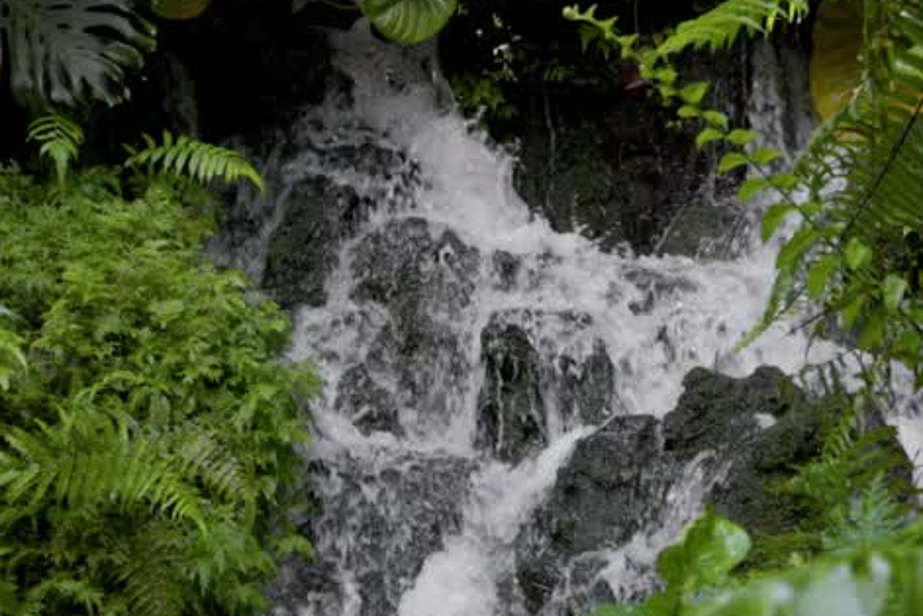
How far off is the rock located at (x=759, y=442) from whoever took this picture? Write numbers in words. Answer: three hundred eight centimetres
